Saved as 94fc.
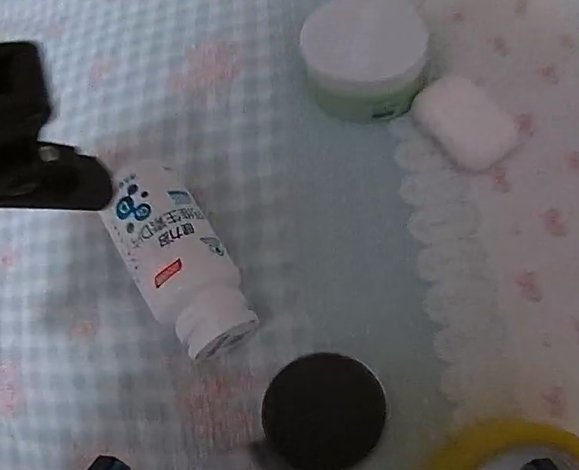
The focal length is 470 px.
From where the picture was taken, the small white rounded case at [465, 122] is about 0.227 m away.
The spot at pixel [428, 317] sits 0.213 m from the camera.
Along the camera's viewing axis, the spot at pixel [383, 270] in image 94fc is 0.225 m out.
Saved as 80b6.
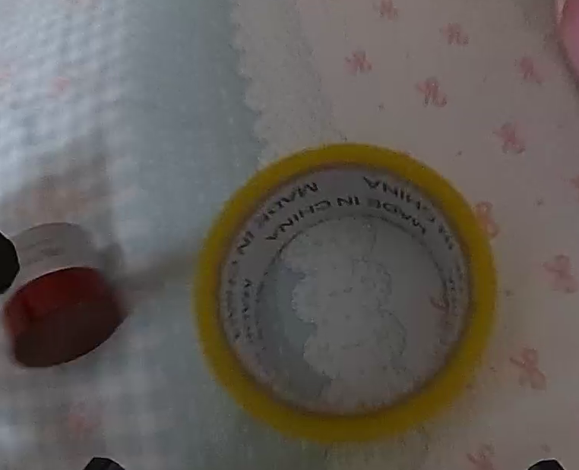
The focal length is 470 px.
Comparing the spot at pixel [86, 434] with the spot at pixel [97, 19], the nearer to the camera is the spot at pixel [86, 434].
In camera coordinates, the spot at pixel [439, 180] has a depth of 0.141 m.
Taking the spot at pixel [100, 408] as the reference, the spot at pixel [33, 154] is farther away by 0.062 m.
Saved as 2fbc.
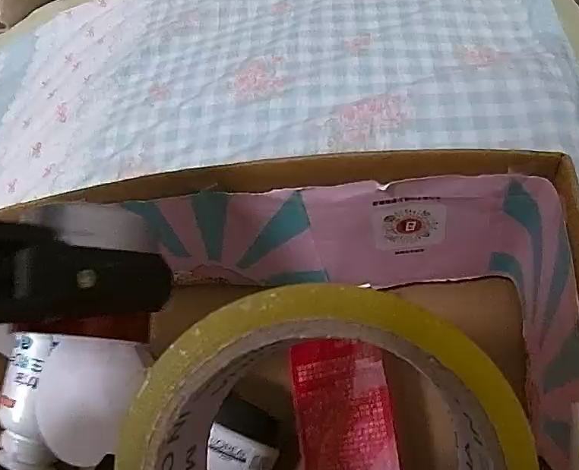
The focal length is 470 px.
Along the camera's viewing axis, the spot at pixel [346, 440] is 0.163 m out.
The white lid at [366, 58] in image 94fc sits 0.225 m from the camera.
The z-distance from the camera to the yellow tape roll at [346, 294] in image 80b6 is 0.166 m.
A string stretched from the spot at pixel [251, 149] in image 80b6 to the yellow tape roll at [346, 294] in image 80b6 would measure 0.076 m.
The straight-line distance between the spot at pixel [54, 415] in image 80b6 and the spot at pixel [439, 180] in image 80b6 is 0.185 m.
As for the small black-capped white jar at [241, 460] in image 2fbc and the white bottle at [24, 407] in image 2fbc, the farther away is the white bottle.
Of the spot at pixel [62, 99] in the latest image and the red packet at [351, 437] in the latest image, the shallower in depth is the red packet at [351, 437] in the latest image.
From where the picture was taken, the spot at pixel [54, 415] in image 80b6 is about 0.179 m away.
